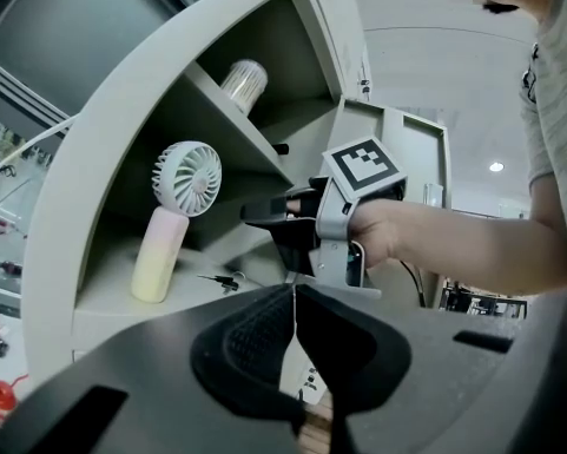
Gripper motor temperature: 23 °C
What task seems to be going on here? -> Handling items on a shelf with grippers
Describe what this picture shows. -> A wide-angle view from a gripper shows a person's arm with another gripper device in front of pale shelves that hold a handheld fan, a container of cotton swabs and a few small items.
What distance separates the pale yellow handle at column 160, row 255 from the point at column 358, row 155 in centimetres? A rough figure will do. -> 20 centimetres.
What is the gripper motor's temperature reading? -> 23 °C
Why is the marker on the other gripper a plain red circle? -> It isn't; the marker is a square with a black and white pattern.
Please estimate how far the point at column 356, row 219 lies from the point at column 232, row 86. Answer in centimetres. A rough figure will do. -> 22 centimetres.
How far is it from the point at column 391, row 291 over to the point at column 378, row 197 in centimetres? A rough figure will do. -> 18 centimetres.
